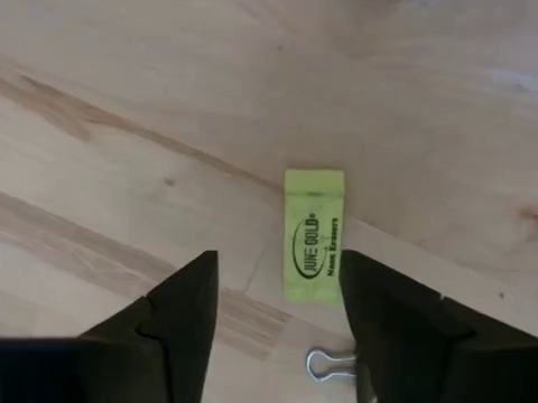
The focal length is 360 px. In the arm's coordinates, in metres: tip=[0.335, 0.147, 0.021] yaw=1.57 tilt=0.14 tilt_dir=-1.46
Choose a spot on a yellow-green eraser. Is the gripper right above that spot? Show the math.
Yellow-green eraser: at (315, 233)
Going straight down, the gripper lands at: (282, 230)
Error right in the picture ~ 0.012 m
Error up in the picture ~ 0.000 m
Picture right, in the arm's axes = (cos(yaw), sin(yaw)) = (cos(1.57), sin(1.57)) = (0.001, 1.000)
Picture up, in the arm's axes = (-sin(yaw), cos(yaw)) = (-1.000, 0.001)
Move = error right * picture right + error up * picture up = 0.012 * (0.001, 1.000) + 0.000 * (-1.000, 0.001) = (0.000, 0.012) m
Target = tip + move = (0.335, 0.147) + (0.000, 0.012) = (0.335, 0.159) m
Length of the move = sqrt(0.000**2 + 0.012**2) = 0.012 m
Lined up (within 0.02 m)? 0.012 < 0.02, so yes
